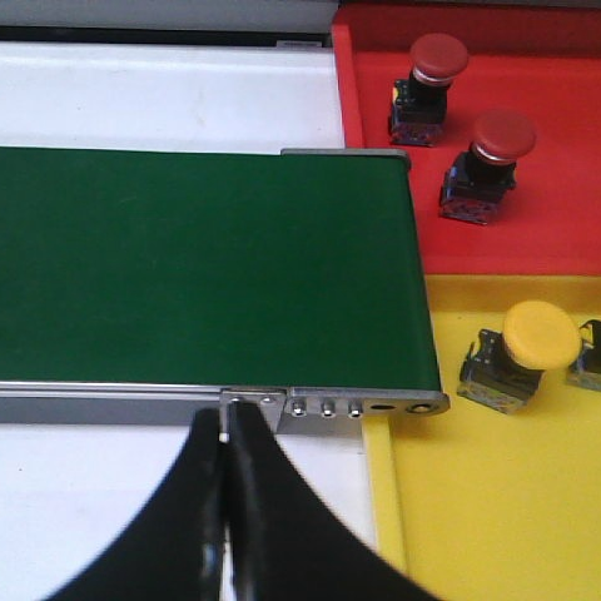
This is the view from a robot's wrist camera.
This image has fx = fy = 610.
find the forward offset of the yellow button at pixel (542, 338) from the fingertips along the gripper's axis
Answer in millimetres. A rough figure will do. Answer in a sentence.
I'd say 177 mm.
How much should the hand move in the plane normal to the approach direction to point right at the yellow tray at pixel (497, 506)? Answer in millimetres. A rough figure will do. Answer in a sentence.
The alignment correction needed for the yellow tray at pixel (497, 506) in the gripper frame is 147 mm to the right and 159 mm down.
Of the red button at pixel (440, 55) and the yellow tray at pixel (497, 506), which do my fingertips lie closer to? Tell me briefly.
The nearer one: the yellow tray.
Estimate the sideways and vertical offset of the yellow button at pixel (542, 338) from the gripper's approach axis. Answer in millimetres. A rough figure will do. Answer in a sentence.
Shift 157 mm to the right and 60 mm down.
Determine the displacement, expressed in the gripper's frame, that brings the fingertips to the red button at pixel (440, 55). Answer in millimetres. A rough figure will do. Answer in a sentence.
In the gripper's frame, the offset from the fingertips to the red button at pixel (440, 55) is 141 mm to the right, 71 mm up and 332 mm forward.
